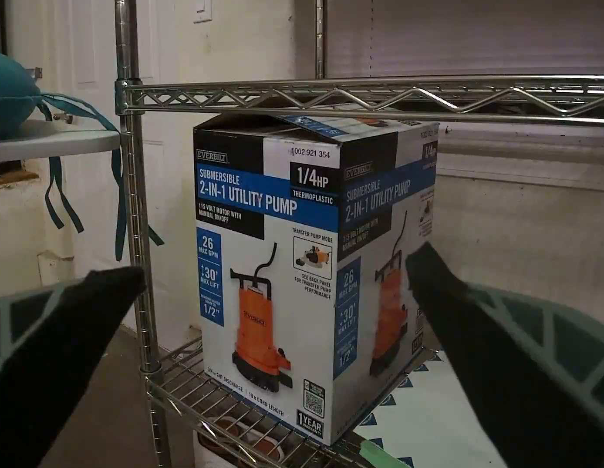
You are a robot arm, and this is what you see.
Looking at this photo, what's the depth of the pump box at x=302, y=252? Reply in plain English.
Roughly 0.418 m from the viewpoint.

Measure how far the spot at x=78, y=163 and the pump box at x=302, y=252 are from each other. Reply in plain English.
Roughly 1.614 m in a straight line.

For this image, determine the depth of the spot at x=61, y=254. Reply in plain English.
About 1.916 m from the camera.

Work out how far the spot at x=318, y=37 is from the camera's viewpoint. Reply in plain English.
Estimated at 0.758 m.

How far apart are the spot at x=127, y=373 and the spot at x=275, y=350 in real space, point to point? Reply in plain English.
Approximately 1.210 m.

Let me know the depth of the spot at x=78, y=163. Reply in plain English.
Close to 1.688 m.

How far into the scene is the spot at x=426, y=430, counting from the camera? Reply in plain English.
0.438 m.

What depth does the camera see the spot at x=275, y=350 at? Reply in plain English.
Maybe 0.480 m.

